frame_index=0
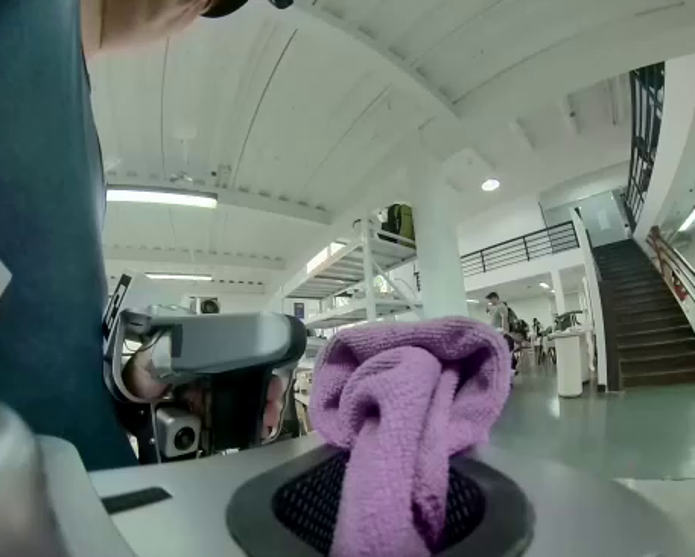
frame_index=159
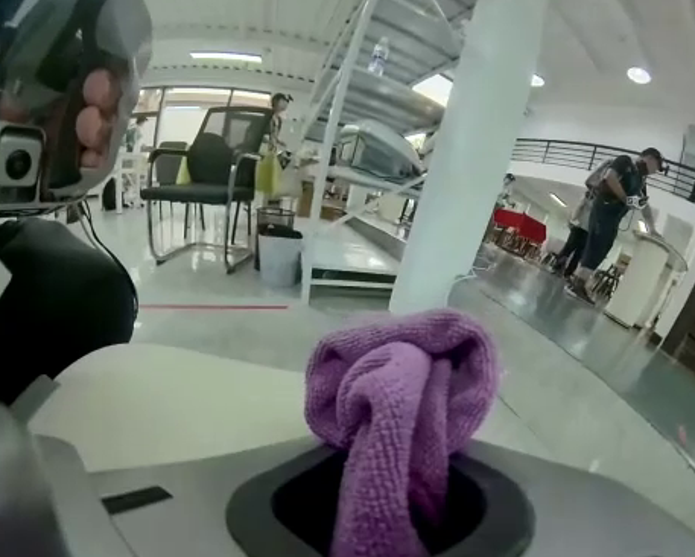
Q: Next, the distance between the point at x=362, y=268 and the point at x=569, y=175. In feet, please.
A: around 23.7 ft
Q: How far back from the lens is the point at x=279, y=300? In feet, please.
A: around 3.6 ft
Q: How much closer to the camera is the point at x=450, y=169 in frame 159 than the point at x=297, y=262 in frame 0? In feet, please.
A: 11.4 ft
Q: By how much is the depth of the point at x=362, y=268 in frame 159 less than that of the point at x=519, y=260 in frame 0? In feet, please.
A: 15.7 ft
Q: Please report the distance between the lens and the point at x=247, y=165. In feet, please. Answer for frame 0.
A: around 7.3 ft
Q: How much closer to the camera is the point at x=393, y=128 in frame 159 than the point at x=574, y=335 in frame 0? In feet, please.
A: 0.9 ft
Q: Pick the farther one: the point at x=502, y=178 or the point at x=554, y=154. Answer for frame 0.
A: the point at x=502, y=178
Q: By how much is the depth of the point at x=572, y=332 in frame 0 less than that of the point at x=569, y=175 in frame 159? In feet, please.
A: 8.6 ft
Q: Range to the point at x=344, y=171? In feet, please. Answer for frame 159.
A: around 3.2 ft
